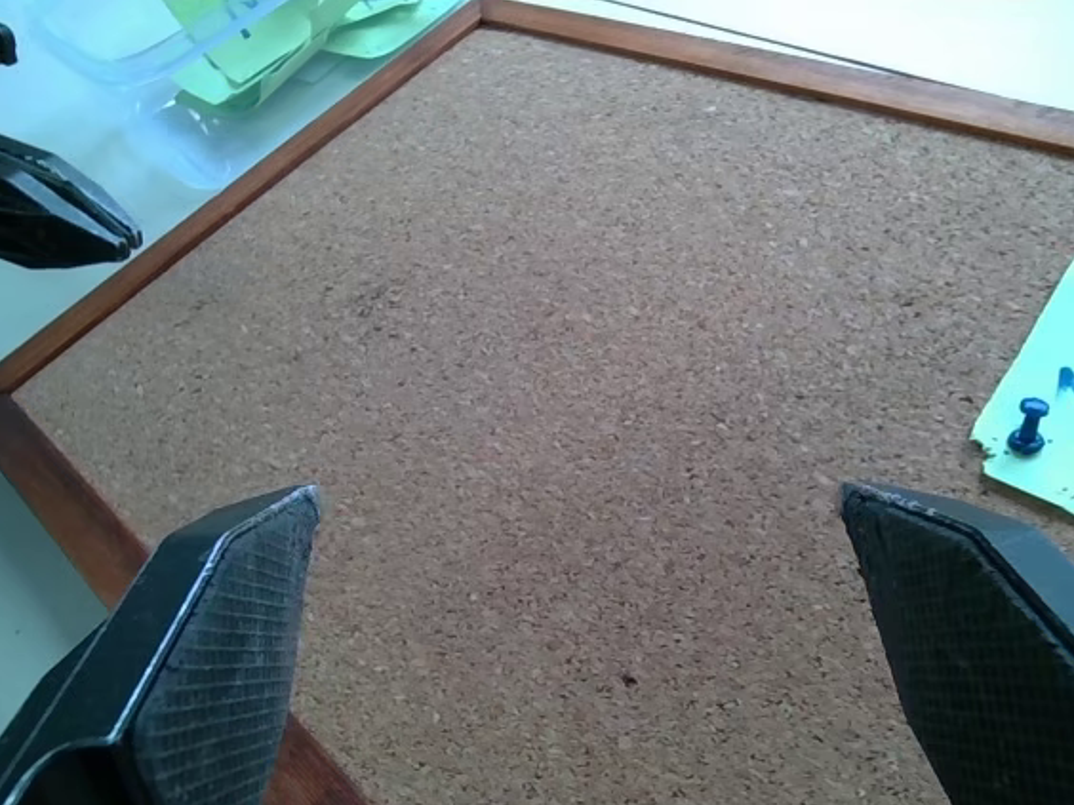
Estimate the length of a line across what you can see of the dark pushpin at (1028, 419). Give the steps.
Real size: about 1.3 cm
Opposite edges: (1024, 454), (1031, 398)
Size in pixels = sqrt((1031 - 1024)^2 + (454 - 398)^2) = 56 px
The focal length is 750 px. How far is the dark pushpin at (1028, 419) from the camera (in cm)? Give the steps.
Distance = focal length * real size / size in pixels = 750 * 1.3 / 56 = 17.4 cm
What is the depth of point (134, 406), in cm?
25.4
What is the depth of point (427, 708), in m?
0.171
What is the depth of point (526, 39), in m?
0.333
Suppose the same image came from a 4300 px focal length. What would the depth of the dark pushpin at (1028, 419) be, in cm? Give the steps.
Distance = focal length * real size / size in pixels = 4300 * 1.3 / 56 = 99.8 cm
